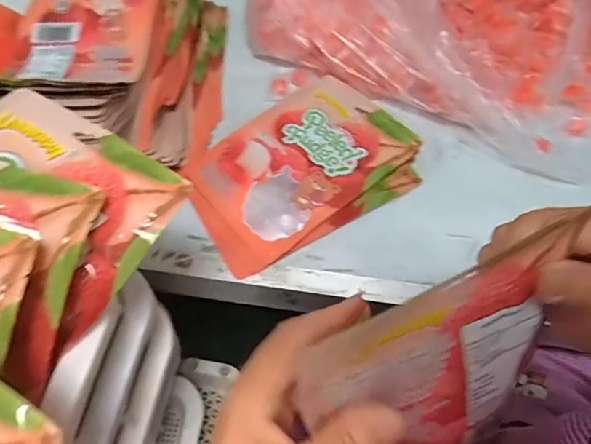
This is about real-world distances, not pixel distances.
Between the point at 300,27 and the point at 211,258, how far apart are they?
1.018ft

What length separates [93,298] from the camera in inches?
11.30

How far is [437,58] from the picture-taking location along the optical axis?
1.748 feet

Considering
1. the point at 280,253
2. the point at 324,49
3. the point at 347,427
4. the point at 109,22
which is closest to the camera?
the point at 347,427

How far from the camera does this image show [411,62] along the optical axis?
0.551 meters

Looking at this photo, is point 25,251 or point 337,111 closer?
point 25,251

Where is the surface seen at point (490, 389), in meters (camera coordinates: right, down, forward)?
(0.102, 0.087, 0.245)

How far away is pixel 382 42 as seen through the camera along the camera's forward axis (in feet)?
1.824

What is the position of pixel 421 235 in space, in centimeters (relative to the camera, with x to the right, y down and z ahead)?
(13.2, 1.4, 49.3)

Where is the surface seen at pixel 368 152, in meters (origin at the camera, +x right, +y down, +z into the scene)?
(0.082, -0.078, 0.526)

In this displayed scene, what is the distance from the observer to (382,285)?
46.0cm

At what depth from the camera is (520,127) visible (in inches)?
20.63

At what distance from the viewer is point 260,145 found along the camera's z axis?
530 mm

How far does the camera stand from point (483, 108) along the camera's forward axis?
1.729 ft

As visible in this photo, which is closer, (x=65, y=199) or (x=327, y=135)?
(x=65, y=199)

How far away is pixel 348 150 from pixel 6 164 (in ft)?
1.108

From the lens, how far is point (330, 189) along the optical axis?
501 millimetres

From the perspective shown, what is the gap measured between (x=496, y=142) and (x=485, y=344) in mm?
378

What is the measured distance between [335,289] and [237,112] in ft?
1.050

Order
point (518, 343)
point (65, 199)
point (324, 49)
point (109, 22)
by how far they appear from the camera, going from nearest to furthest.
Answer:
point (518, 343) < point (65, 199) < point (109, 22) < point (324, 49)

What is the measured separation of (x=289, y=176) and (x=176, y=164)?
12.6 centimetres

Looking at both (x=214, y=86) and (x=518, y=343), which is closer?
(x=518, y=343)

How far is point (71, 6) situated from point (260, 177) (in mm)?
300
